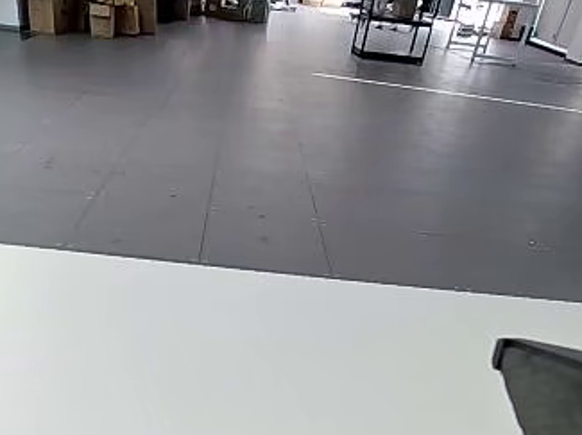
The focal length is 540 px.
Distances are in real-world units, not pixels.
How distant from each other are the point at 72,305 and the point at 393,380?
0.234m

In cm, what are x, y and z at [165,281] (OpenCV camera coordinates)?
(-10.0, 5.1, 42.5)

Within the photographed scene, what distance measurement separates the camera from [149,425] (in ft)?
0.954

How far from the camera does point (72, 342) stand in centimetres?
34.3

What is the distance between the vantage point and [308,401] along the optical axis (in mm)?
329

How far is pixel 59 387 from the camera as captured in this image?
0.305 metres

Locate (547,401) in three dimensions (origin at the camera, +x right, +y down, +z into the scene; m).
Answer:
(0.040, 0.029, 0.086)

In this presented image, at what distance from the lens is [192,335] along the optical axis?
0.369 metres

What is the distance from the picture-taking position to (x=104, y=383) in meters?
0.314

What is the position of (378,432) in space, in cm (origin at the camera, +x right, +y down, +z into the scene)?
(5.3, 12.9, 31.6)

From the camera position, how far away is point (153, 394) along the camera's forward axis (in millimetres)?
313

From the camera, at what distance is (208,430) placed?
294 millimetres

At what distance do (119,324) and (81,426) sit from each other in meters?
0.095

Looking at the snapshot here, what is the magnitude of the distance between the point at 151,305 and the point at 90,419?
11.8 centimetres

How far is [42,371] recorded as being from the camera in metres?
0.315
